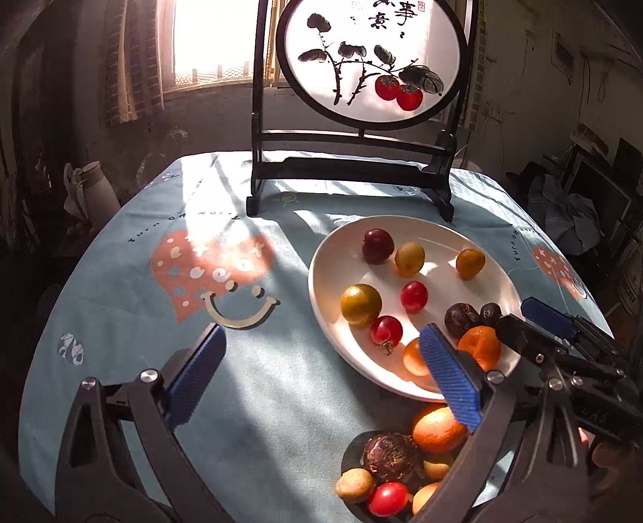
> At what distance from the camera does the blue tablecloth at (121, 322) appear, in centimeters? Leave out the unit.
19.0
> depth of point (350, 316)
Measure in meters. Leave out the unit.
0.210
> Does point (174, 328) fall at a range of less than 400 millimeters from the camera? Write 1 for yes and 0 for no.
1
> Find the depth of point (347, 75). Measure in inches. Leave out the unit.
12.2
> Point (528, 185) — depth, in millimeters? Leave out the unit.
816
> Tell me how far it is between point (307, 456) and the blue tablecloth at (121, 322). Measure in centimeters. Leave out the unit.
22.2
